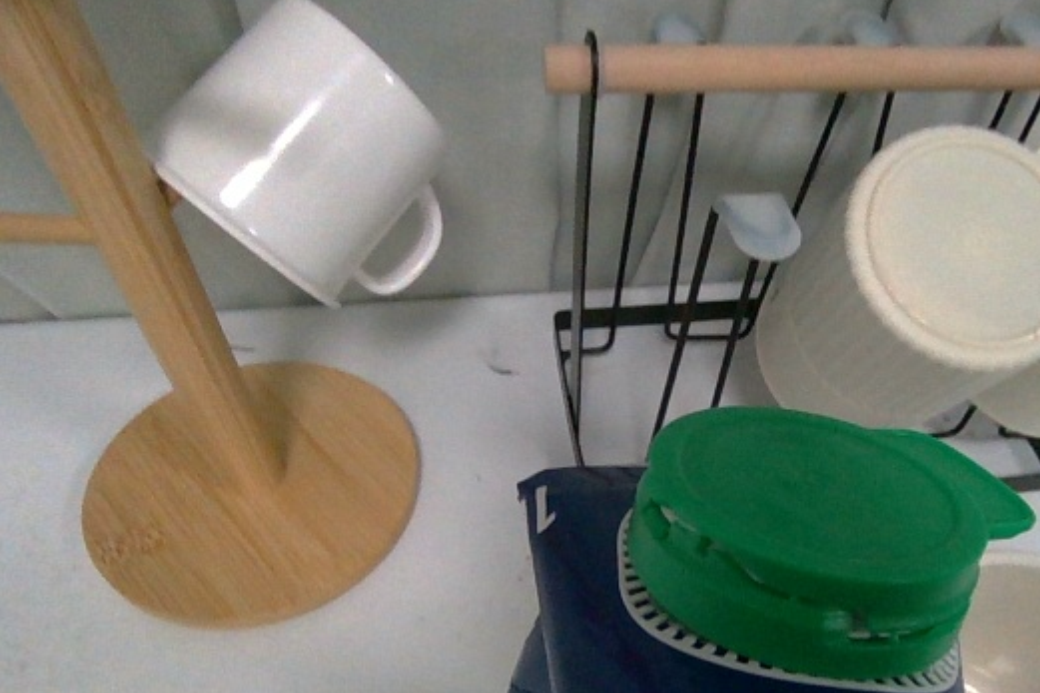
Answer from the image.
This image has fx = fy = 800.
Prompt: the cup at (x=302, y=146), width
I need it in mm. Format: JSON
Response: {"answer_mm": 87}

